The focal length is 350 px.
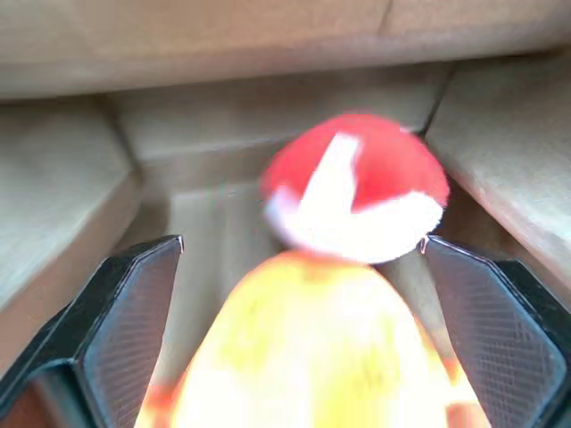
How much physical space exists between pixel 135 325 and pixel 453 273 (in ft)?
0.255

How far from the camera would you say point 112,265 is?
2.94 inches

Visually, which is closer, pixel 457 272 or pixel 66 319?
pixel 66 319

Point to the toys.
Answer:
(358, 186)

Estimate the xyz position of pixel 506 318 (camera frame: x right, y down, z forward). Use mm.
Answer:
(44, 21, 68)

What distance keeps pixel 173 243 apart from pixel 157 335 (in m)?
0.027

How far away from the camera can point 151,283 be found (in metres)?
0.081

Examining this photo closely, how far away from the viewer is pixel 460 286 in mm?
87

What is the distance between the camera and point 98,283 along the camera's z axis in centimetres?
6.9

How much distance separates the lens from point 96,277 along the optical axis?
71mm

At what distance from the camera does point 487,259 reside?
76 mm

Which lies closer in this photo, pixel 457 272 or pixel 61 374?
pixel 61 374

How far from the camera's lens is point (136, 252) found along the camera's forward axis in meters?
0.081

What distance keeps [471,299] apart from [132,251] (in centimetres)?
8.0

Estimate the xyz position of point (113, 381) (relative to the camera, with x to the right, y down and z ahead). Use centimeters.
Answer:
(-3.1, 3.1, 6.4)

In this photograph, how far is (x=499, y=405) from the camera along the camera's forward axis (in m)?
0.072
